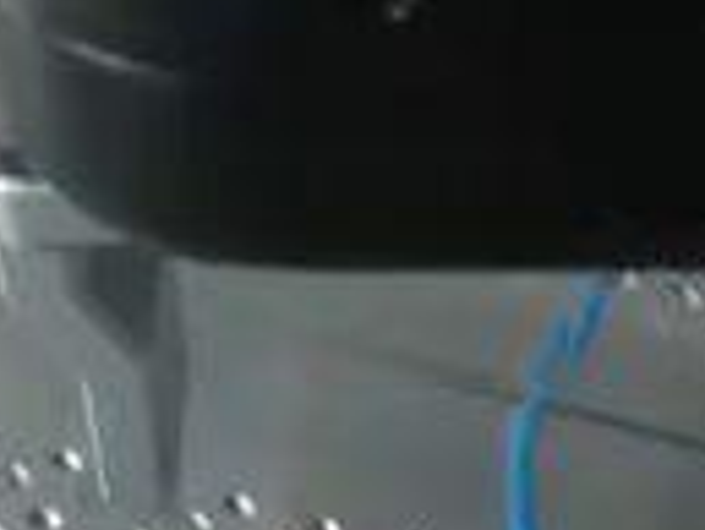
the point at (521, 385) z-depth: 43.6 centimetres
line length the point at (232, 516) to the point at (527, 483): 7.9 centimetres
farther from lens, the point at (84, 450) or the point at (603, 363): the point at (603, 363)
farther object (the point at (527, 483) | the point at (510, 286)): the point at (510, 286)
